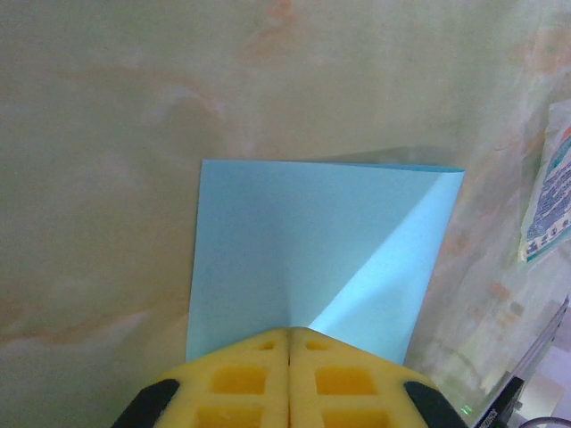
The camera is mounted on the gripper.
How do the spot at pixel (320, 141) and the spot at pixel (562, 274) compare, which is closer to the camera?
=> The spot at pixel (320, 141)
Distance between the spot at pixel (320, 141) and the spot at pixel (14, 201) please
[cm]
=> 5.7 cm
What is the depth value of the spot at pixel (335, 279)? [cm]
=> 9.8 cm
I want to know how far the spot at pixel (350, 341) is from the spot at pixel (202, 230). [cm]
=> 7.2 cm
